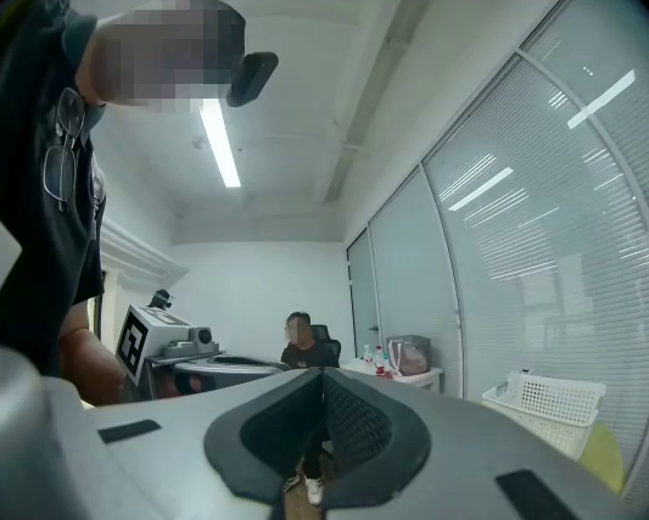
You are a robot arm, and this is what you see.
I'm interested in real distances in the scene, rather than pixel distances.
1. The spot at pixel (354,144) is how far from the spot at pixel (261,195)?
172.4 cm.
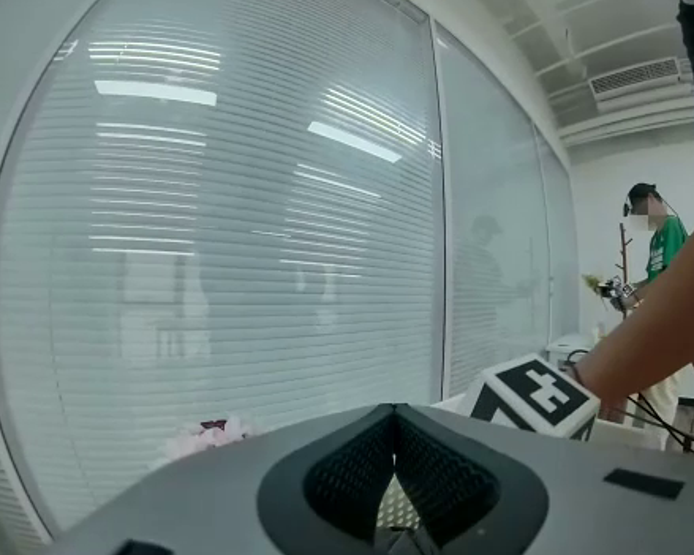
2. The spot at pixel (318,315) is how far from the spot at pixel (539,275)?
124.6 cm.
